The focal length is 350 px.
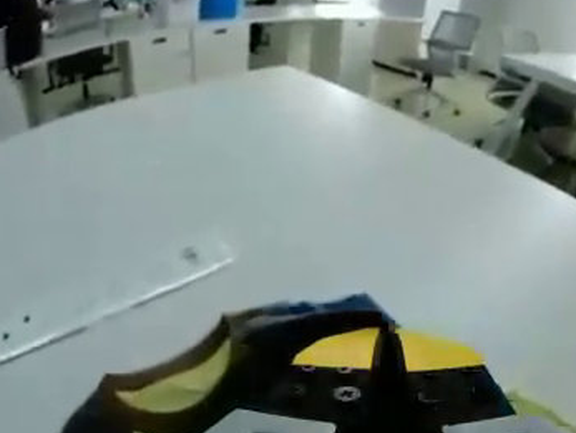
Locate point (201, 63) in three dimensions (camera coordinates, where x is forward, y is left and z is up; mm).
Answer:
(2082, 603, 943)

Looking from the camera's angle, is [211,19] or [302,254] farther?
[211,19]

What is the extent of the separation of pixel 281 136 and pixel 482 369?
529 millimetres

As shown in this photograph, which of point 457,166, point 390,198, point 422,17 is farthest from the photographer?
point 422,17

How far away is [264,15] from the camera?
90.70 inches

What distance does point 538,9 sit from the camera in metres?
2.962

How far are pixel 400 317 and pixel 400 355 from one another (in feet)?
0.673

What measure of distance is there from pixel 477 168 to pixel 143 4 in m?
5.579

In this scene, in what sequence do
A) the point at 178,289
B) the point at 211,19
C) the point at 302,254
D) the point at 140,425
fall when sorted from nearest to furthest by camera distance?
the point at 140,425 → the point at 178,289 → the point at 302,254 → the point at 211,19

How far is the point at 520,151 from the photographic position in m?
2.230

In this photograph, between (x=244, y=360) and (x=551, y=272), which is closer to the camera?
(x=244, y=360)

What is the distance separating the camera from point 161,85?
6.642 ft

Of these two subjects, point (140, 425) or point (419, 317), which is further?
point (419, 317)

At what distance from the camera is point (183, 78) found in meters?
2.078

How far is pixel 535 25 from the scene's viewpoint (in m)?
3.097

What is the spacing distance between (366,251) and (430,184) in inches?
6.68

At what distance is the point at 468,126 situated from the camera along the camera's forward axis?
8.619 ft

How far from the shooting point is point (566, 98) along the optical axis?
1.743m

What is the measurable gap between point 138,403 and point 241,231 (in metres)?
0.217

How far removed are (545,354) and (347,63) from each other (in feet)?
9.322

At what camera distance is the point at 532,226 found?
366 mm

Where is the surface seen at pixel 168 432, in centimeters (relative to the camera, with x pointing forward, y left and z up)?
(20.6, 9.5, -15.1)

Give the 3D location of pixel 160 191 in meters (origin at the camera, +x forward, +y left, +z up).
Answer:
(0.448, 0.172, 0.029)
